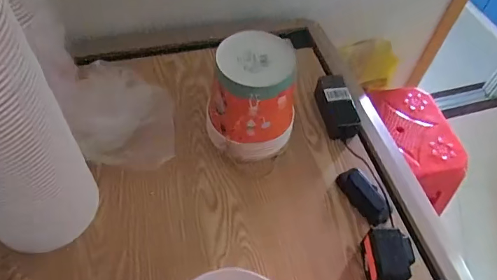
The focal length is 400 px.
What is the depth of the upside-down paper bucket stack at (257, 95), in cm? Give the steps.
Opposite edges: (251, 30), (251, 160)
Actual size ≈ 23.1 cm
Apparent size = 160 - 30 = 130 px
Distance from the camera = focal length × actual size / apparent size = 400 × 23.1 / 130 = 71.1 cm
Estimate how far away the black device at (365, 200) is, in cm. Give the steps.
Opposite edges: (342, 172), (386, 221)
Actual size ≈ 11.7 cm
Apparent size = √((386 - 342)² + (221 - 172)²) = 66 px
Distance from the camera = focal length × actual size / apparent size = 400 × 11.7 / 66 = 70.9 cm
